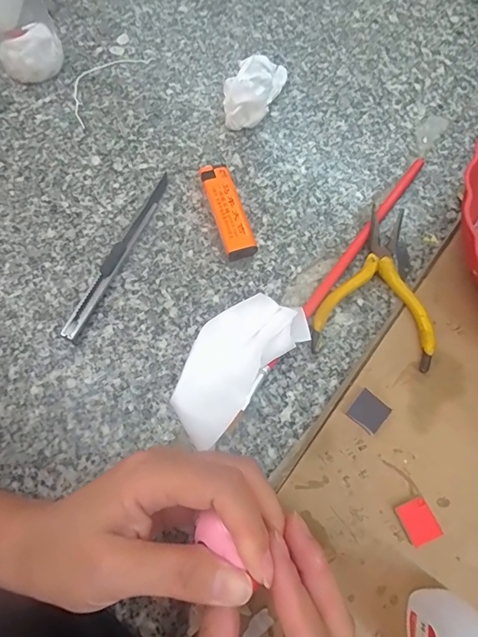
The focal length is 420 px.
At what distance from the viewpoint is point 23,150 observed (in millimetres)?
353

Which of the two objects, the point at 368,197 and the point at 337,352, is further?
the point at 368,197

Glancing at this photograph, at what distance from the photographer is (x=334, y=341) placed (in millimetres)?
292

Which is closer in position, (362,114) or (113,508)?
(113,508)

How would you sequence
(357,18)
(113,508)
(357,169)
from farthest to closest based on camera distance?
(357,18)
(357,169)
(113,508)

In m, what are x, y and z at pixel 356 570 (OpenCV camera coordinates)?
(0.066, 0.141, 0.236)

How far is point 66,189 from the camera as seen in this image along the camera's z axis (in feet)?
1.109

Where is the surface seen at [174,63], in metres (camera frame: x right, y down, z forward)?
(-0.059, -0.237, 0.390)

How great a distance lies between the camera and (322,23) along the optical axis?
0.408 m

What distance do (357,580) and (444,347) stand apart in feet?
0.503

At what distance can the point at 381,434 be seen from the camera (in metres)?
0.261

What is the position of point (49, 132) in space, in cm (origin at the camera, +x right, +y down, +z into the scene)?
(-16.2, -15.9, 36.0)

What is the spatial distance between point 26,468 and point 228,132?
297 mm

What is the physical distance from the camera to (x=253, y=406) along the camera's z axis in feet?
0.906

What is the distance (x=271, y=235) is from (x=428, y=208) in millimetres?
127

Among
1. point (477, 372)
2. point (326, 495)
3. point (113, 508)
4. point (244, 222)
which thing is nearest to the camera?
point (113, 508)

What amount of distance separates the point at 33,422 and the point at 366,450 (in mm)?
212

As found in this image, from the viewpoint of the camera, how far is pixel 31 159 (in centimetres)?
34.9

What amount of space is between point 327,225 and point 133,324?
165mm

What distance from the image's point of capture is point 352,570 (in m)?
0.236

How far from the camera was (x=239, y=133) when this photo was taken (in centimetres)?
35.8

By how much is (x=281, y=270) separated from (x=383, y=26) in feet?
0.935

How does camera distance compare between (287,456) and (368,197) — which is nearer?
(287,456)
